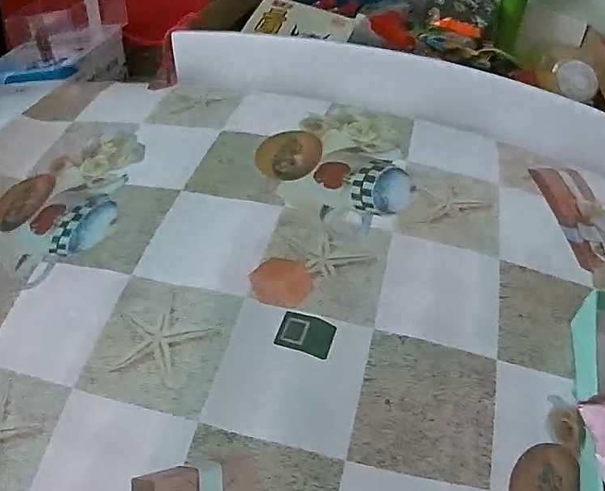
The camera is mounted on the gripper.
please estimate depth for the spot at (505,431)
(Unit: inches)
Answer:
About 7.5 inches from the camera.
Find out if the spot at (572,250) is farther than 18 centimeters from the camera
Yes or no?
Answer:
Yes.
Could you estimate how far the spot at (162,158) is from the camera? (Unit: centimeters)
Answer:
31.4 centimeters or so.
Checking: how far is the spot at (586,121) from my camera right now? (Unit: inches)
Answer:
13.6 inches, roughly.
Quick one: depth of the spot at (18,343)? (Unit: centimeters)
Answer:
Estimated at 21.6 centimeters.
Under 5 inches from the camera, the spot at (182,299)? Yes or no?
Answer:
No.
